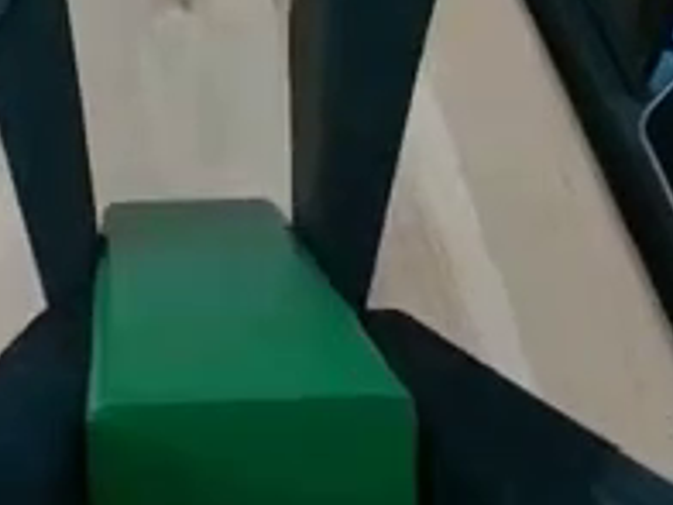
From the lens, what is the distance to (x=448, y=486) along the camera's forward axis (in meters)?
0.086

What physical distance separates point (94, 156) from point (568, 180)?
0.140m

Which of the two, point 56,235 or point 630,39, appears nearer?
point 56,235

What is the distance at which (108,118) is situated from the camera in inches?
11.85

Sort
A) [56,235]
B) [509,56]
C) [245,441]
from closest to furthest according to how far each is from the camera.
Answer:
1. [245,441]
2. [56,235]
3. [509,56]

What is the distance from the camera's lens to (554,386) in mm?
296

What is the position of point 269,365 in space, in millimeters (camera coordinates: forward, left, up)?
(88, 6, -9)

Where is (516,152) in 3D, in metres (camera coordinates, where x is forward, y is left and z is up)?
(0.344, -0.051, 0.030)

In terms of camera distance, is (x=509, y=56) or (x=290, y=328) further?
(x=509, y=56)

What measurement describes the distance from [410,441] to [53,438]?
2.6 cm

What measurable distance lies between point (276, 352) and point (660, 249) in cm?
25.5

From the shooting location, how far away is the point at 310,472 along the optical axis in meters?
0.084

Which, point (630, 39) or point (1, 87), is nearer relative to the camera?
point (1, 87)

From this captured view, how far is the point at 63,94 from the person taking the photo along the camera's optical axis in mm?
117

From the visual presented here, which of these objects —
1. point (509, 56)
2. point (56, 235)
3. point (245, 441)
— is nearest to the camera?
point (245, 441)

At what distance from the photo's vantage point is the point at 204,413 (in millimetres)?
81

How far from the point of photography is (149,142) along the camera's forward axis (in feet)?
0.988

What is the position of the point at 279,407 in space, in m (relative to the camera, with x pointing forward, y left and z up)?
(0.082, 0.004, -0.011)

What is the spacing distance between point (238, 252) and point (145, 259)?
0.011 m

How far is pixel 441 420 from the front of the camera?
0.087m

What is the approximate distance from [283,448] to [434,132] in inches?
10.37

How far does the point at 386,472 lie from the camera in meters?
0.085

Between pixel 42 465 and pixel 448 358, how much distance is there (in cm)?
3.8
